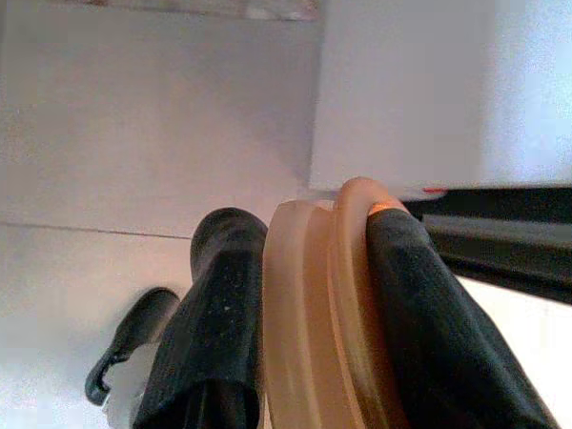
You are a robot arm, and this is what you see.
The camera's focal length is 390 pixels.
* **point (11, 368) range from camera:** 0.60 m.
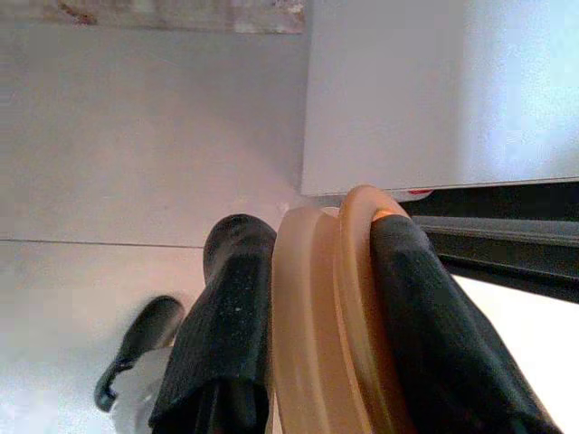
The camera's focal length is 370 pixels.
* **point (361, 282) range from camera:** 0.07 m.
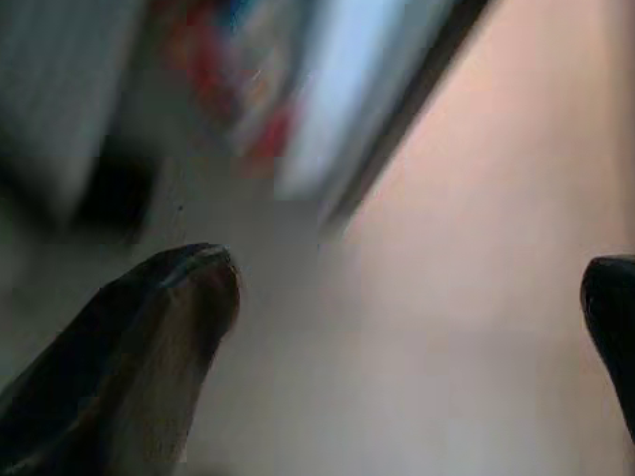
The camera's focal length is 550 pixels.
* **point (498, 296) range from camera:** 0.74 m.
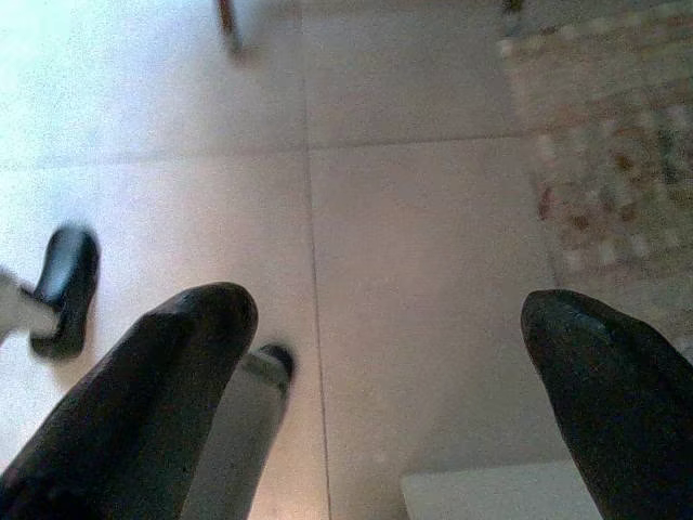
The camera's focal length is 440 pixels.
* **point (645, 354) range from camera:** 0.07 m.
